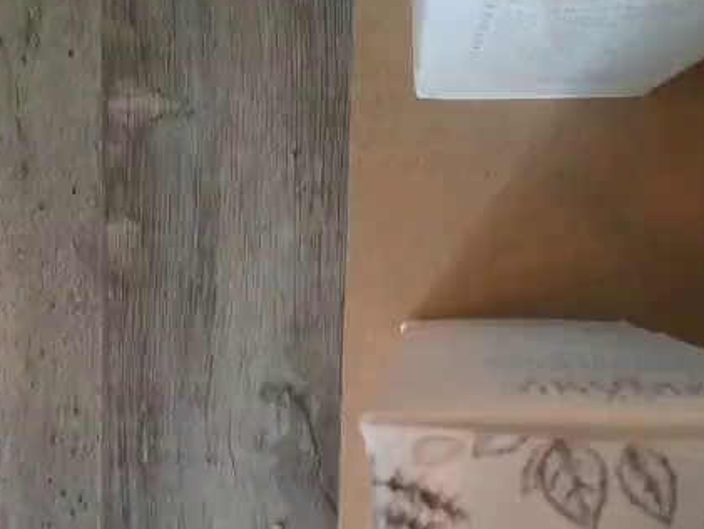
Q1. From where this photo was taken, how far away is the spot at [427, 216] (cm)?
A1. 29.4 centimeters.

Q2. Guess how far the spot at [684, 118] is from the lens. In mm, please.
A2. 288 millimeters.

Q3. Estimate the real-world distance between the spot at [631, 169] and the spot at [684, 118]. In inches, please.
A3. 0.8 inches.

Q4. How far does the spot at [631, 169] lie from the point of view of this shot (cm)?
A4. 29.0 centimeters.

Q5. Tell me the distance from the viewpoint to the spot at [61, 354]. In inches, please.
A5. 14.6 inches.

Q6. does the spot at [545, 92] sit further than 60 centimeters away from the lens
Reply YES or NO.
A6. NO.

